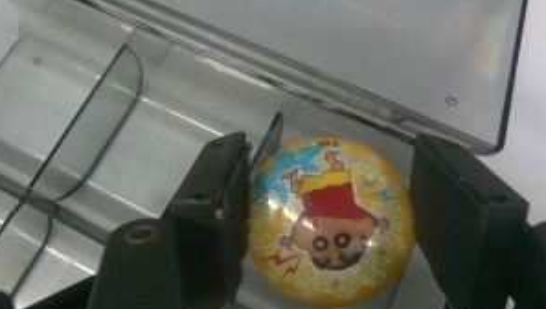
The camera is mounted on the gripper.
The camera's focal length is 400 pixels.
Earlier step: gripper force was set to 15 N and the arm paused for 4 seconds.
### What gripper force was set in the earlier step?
15 N

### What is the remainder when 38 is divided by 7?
3

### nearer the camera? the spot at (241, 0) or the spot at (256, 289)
The spot at (256, 289).

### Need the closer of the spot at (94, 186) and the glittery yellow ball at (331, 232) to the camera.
The glittery yellow ball at (331, 232).

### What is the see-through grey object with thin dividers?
A plastic organizer box

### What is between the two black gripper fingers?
A round yellow object with a cartoon picture

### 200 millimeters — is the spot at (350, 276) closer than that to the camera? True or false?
True.

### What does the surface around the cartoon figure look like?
It is glittery, with yellow and blue areas and small zigzag marks.

